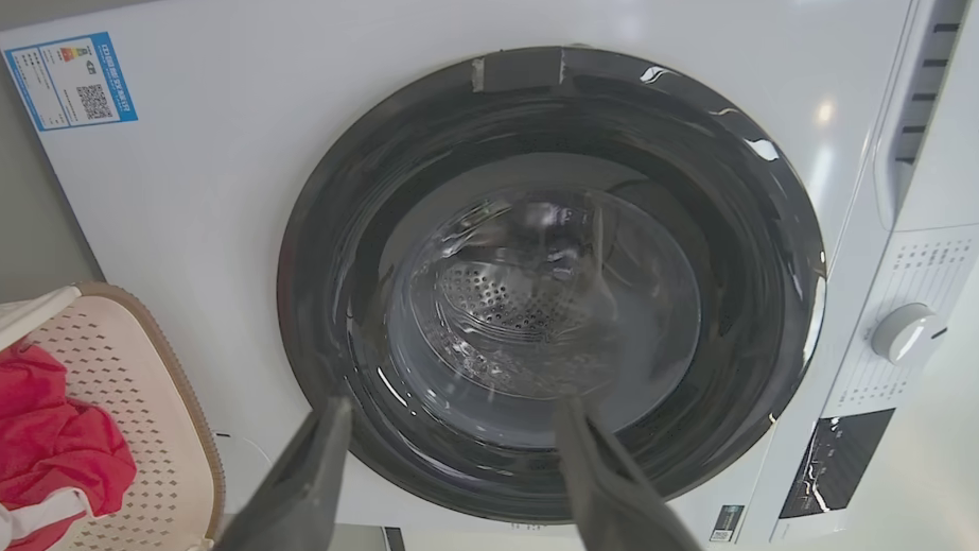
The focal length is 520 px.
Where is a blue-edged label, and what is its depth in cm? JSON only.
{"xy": [67, 69], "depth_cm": 42.4}
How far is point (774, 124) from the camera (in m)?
0.365
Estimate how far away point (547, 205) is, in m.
0.443
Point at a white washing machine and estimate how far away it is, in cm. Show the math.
Location: (468, 194)
Edge pixels: (97, 257), (974, 257)
Size in the image = 974 - 97 = 877 px
Real size ~ 79.6 cm
Distance from the camera = focal length * real size / size in the image = 520 * 79.6 / 877 = 47.2 cm
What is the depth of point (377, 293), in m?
0.486
